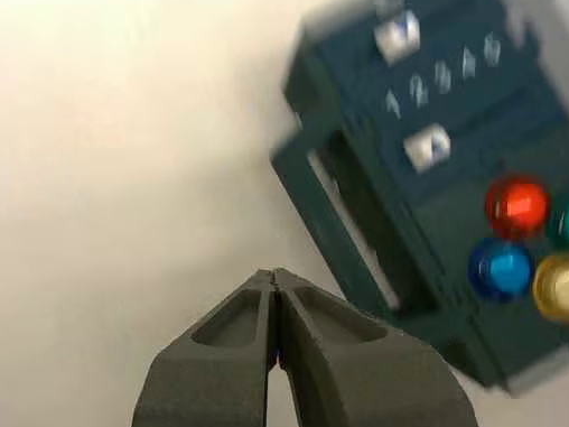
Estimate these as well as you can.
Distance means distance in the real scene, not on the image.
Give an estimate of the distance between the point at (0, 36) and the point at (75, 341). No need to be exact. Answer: 22 cm
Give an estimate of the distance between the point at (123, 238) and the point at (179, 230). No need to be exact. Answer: 4 cm
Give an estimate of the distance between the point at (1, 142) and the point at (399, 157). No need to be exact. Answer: 26 cm
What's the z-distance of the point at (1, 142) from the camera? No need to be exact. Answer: 32 cm
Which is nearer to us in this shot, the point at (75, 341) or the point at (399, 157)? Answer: the point at (399, 157)
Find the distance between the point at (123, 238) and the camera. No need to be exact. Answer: 32 cm
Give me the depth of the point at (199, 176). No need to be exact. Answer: 33 cm
